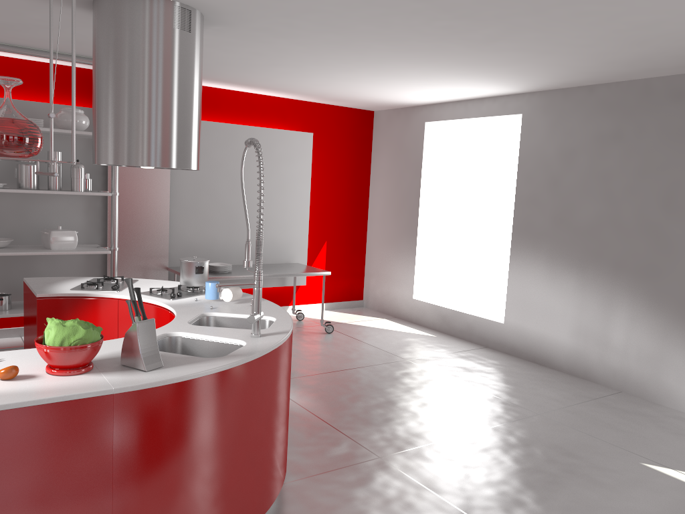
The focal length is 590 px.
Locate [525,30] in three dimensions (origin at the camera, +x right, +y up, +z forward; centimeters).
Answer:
(111, 138, 361)

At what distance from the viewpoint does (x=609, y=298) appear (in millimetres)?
5106

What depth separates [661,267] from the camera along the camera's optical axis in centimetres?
473

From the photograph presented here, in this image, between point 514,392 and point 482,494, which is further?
point 514,392

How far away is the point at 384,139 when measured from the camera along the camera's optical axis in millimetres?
7588

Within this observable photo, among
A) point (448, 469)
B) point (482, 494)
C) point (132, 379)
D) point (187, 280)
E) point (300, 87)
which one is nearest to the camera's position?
point (132, 379)

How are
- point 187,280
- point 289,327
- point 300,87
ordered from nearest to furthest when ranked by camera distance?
point 289,327 < point 187,280 < point 300,87

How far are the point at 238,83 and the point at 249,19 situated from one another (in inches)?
99.9

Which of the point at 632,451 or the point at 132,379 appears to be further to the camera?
the point at 632,451

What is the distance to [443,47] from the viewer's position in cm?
414

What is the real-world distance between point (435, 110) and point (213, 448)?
210 inches

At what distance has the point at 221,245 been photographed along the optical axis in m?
6.45

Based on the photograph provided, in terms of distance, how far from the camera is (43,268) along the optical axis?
549 centimetres

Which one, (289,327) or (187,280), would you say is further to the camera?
(187,280)

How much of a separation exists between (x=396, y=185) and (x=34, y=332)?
15.7 ft

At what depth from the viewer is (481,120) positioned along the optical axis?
653 centimetres

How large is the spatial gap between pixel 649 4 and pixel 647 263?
2.43m

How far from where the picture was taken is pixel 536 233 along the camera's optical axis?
5711 millimetres

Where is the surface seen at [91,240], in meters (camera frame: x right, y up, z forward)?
(-2.41, 0.16, 5.70)

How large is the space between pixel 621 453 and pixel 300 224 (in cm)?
424

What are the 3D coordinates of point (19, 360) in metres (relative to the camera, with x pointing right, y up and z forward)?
(-1.22, -0.39, 2.24)

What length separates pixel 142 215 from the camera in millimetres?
5870

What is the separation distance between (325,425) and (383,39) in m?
2.63
